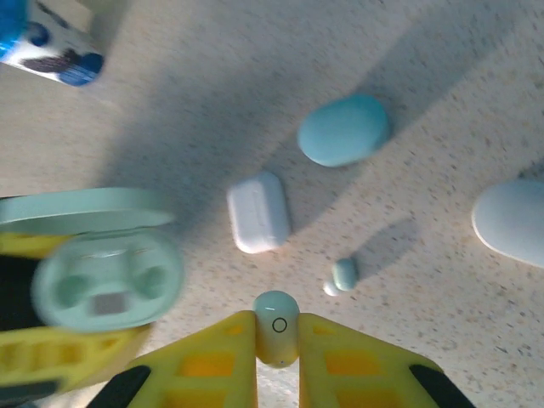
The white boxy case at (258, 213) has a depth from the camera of 10 inches.
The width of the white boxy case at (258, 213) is 2 inches.
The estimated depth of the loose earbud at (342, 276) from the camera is 9 inches.
